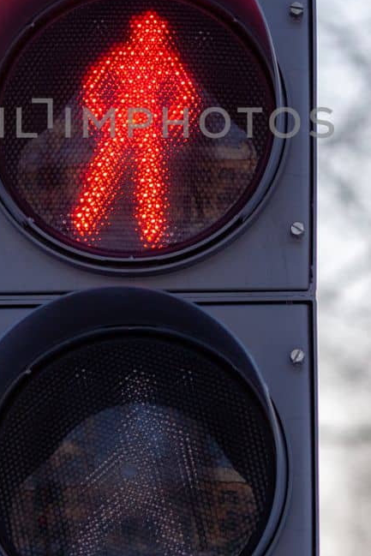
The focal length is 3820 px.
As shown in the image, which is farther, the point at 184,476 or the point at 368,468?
the point at 368,468

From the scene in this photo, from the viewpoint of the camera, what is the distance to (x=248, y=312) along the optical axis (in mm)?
4366

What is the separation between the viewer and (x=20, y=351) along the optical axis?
431 centimetres

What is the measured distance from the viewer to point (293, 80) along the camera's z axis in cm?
457

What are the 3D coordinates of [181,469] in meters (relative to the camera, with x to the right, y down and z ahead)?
(0.00, 0.21, 4.22)

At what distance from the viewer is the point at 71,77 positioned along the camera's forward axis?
4.54 m

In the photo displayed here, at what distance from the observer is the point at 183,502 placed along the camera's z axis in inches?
165

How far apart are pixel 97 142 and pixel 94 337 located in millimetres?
266

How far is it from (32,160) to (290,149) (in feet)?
1.03

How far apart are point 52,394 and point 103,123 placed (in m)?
0.36

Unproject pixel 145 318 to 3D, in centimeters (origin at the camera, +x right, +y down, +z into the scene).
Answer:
(-5, 5, 436)

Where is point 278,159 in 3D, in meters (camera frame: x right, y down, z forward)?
(0.11, -0.14, 4.45)

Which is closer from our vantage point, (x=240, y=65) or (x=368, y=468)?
(x=240, y=65)

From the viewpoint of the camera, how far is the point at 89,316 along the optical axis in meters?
4.35

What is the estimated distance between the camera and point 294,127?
4.48 meters

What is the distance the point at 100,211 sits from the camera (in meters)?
4.48

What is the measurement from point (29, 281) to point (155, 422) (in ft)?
0.93

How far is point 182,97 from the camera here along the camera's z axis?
4476mm

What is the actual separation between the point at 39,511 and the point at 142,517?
0.14 meters

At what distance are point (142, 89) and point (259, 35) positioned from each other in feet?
0.50

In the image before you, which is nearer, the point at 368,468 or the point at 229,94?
the point at 229,94
